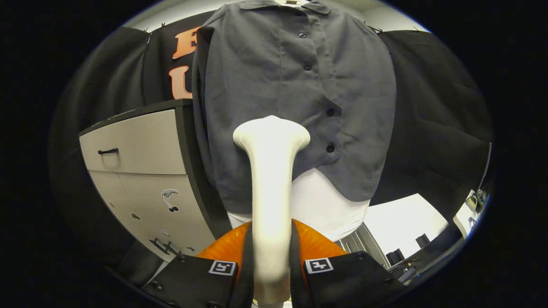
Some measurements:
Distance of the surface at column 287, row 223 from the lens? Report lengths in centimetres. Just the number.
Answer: 11.8
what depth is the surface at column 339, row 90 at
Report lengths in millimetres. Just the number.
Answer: 252
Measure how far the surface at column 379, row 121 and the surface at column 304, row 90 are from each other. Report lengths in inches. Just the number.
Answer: 6.8
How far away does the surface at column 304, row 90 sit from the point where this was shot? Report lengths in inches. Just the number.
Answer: 9.6
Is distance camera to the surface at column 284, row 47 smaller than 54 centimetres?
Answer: Yes
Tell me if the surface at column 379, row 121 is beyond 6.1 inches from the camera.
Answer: Yes
